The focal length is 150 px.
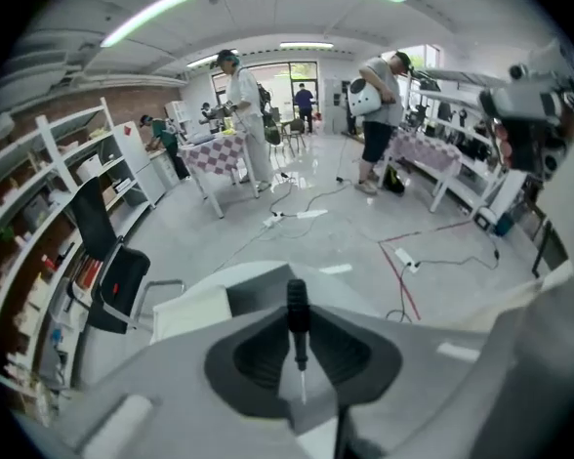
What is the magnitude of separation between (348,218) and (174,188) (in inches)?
129.96

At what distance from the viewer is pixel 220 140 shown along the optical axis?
1219 mm

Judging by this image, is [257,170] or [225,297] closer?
[225,297]

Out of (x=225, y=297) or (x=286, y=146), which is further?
(x=286, y=146)

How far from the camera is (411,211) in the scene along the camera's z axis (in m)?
1.41

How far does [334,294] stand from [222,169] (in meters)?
1.53

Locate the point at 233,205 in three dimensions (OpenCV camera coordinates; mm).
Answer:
(-677, -307, 1818)

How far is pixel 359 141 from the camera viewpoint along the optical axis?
12.362 feet

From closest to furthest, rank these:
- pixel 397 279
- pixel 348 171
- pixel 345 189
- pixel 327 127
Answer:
pixel 397 279 < pixel 345 189 < pixel 348 171 < pixel 327 127

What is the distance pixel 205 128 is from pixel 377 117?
198.84 inches

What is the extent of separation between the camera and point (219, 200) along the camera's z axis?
76.93 inches

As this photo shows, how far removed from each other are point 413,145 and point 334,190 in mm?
1078

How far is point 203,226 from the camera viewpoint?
1.60 metres

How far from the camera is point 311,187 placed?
1922 mm

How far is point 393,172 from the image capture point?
1533 millimetres

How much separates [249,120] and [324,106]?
13.726 ft

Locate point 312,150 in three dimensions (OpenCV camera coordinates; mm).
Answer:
(582, -1818, 3148)

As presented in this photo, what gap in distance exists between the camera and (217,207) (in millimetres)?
1569

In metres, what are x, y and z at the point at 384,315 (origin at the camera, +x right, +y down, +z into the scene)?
(0.618, 0.553, 0.749)

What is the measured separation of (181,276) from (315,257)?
1.19m

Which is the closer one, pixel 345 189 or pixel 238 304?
pixel 238 304

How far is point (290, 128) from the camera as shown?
123.88 inches

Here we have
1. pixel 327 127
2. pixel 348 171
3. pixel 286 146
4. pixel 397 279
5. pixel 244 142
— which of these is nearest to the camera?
pixel 397 279
